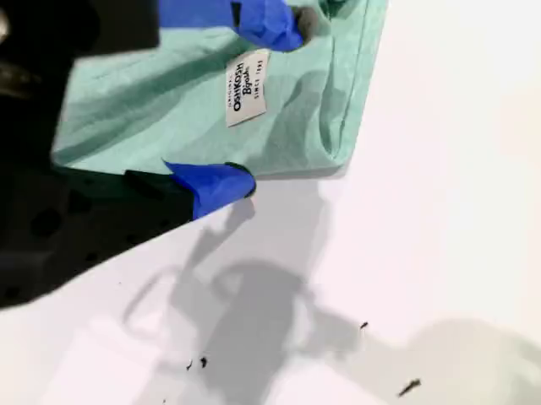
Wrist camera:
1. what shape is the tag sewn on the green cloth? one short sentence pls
The tag is roughly rectangular.
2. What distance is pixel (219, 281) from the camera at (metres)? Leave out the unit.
0.118
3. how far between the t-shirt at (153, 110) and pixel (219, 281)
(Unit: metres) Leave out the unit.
0.076
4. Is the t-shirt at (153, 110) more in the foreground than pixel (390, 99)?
no
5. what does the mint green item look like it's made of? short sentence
It looks like it's made of soft woven or knit fabric.
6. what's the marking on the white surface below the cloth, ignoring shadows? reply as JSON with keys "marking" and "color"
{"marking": "small scattered specks or scuffs", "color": "black"}
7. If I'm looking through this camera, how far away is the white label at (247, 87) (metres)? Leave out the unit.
0.110
